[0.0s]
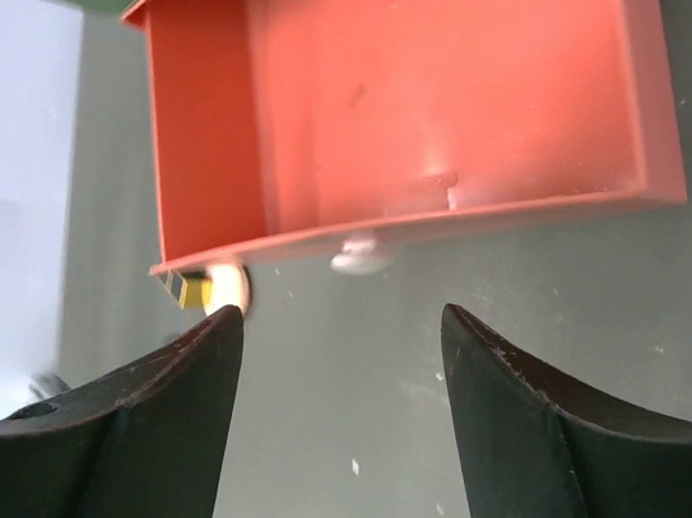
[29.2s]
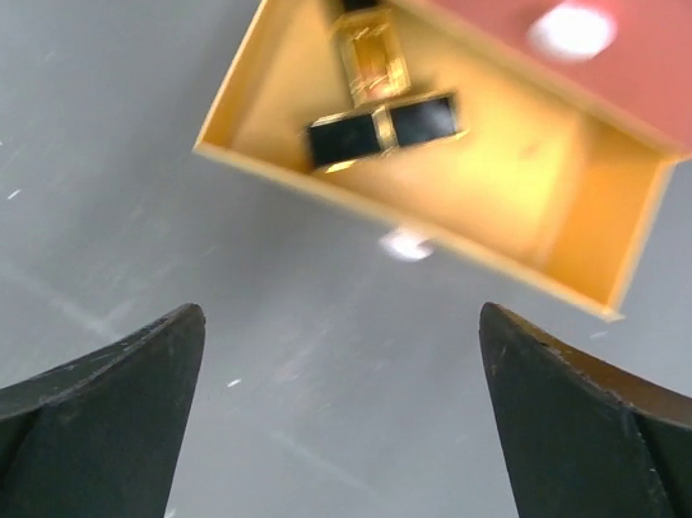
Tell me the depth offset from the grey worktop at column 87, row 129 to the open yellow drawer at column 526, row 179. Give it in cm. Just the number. 4.5
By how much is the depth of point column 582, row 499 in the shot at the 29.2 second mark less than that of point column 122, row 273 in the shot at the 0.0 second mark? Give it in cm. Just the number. 46.7
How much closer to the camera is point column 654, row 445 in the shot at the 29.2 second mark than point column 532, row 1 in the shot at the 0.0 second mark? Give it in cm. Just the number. 9.6
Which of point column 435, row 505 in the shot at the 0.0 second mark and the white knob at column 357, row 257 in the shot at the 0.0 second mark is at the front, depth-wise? white knob at column 357, row 257 in the shot at the 0.0 second mark
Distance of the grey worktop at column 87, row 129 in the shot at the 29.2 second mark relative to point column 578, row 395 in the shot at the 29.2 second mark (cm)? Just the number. 22.1
